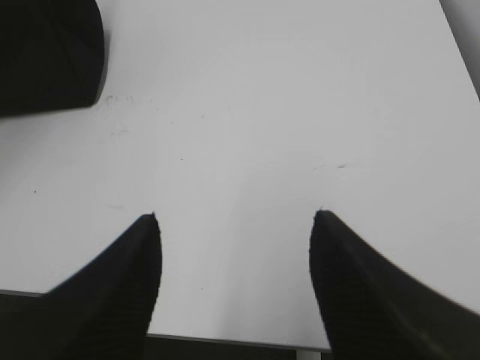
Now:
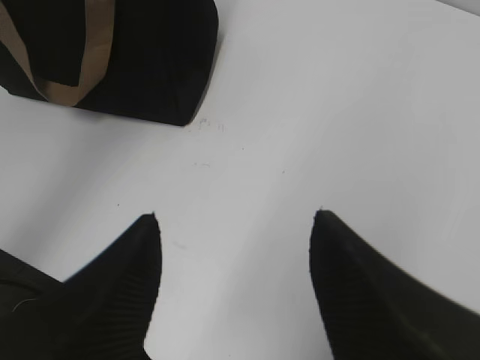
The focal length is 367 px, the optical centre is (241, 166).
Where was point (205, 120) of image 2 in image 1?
[112, 96]
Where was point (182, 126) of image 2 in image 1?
[88, 106]
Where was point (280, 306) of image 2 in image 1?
[243, 228]
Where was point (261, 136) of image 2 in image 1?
[173, 93]
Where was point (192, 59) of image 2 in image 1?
[77, 30]
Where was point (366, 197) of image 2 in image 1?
[291, 110]
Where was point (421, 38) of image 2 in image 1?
out of view
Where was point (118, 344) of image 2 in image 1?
on the gripper
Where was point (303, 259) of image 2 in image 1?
[252, 178]
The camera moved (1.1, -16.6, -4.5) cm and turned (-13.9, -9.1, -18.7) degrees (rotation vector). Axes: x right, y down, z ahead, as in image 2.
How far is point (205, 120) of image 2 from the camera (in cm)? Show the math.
Same point in image 1: (112, 96)
Lens distortion: small
Corrected for the turn = (112, 96) rotated by (13.9, 9.1, 18.7) degrees = (210, -28)
Parallax in y = -28 - 120 = -148 px
Pixels from centre = -28 - 166 = -194 px
Depth = (focal length · move down - pixels from centre · move ahead) / parallax = (367 · (-16.6) - (-194) · (-4.5)) / (-148) = (-6092.2 - 873) / (-148) = -6965.2 / (-148) = 47.1 cm
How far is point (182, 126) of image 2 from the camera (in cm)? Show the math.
Same point in image 1: (88, 106)
Lens distortion: small
Corrected for the turn = (88, 106) rotated by (13.9, 9.1, 18.7) degrees = (184, -24)
Parallax in y = -24 - 126 = -150 px
Pixels from centre = -24 - 166 = -190 px
Depth = (focal length · move down - pixels from centre · move ahead) / parallax = (367 · (-16.6) - (-190) · (-4.5)) / (-150) = (-6092.2 - 855) / (-150) = -6947.2 / (-150) = 46.3 cm
